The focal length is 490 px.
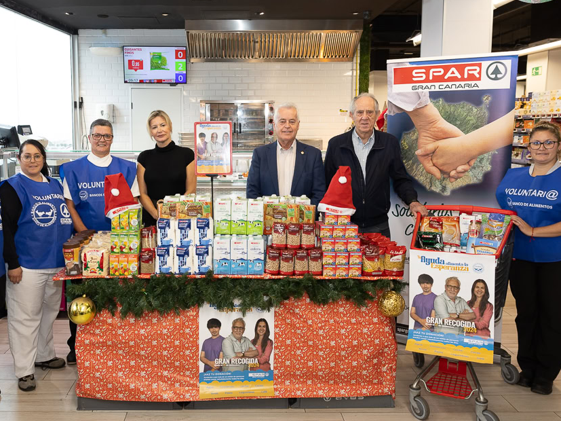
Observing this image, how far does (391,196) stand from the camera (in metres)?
4.21

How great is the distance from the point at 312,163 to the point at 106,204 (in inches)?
61.2

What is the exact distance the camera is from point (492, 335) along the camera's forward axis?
2.83 meters

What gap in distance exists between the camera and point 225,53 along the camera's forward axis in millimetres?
8450

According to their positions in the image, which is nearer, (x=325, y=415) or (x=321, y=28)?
(x=325, y=415)

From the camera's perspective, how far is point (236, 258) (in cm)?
285

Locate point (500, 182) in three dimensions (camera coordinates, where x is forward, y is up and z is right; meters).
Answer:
(3.87, 0.22, 1.64)

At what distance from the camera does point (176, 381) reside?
2977mm

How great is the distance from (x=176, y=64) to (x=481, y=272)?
7.12 metres

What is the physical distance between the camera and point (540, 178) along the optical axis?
3.32 m

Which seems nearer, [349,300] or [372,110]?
[349,300]

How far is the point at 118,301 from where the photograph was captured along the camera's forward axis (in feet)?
9.23

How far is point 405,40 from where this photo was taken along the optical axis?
10.5m

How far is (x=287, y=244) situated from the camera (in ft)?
9.49

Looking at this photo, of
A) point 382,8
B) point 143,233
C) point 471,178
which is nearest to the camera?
point 143,233

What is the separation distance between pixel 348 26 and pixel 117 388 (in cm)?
689

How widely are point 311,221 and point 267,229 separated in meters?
0.28

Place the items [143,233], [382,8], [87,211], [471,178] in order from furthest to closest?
[382,8]
[471,178]
[87,211]
[143,233]

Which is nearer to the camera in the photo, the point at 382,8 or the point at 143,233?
the point at 143,233

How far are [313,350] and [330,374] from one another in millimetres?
191

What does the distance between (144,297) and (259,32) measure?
6238 millimetres

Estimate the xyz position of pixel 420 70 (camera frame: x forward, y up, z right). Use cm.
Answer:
(400, 112, 111)

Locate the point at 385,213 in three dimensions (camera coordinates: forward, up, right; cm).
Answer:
(376, -2, 78)
